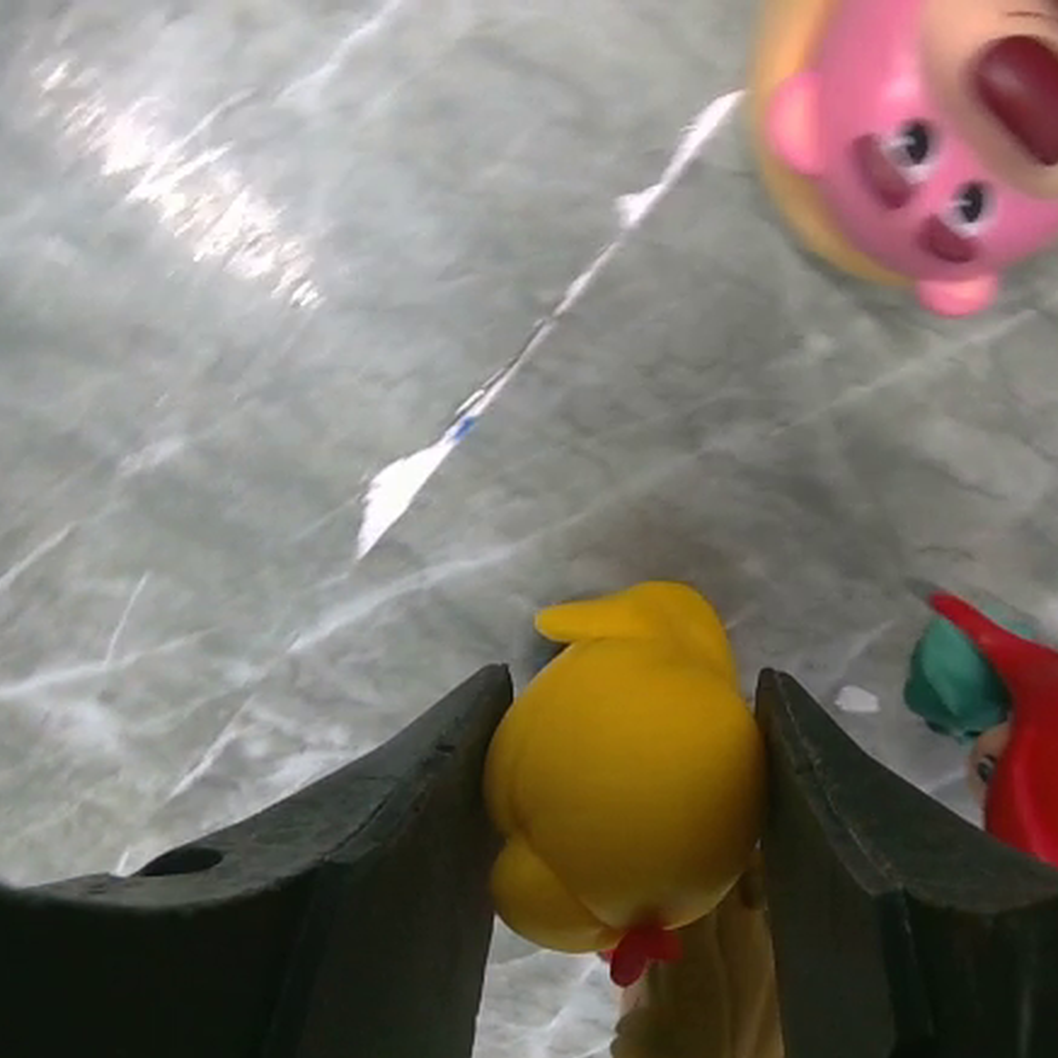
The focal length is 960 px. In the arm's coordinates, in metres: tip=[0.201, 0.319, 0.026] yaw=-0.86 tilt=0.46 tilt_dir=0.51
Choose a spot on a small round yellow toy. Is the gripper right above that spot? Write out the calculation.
Small round yellow toy: pixel (625, 788)
Spot straight below the gripper: (632, 694)
Gap right in the image ≈ -0.002 m
Gap up in the image ≈ 0.006 m (measured parallel to the ground, though from here the point appears below the landing spot)
Image right, in the arm's axes = (cos(yaw), sin(yaw)) = (cos(-0.86), sin(-0.86)) = (0.652, -0.758)
Image up, in the arm's axes = (-sin(yaw), cos(yaw)) = (0.758, 0.652)
Move = gap right × image right + gap up × image up = -0.002 × (0.652, -0.758) + 0.006 × (0.758, 0.652) = (0.003, 0.005) m
Target = tip + move = (0.201, 0.319) + (0.003, 0.005) = (0.204, 0.324) m
Distance to move = √(0.003² + 0.005²) = 0.006 m
Lined up (within 0.02 m)? 0.006 < 0.02, so yes
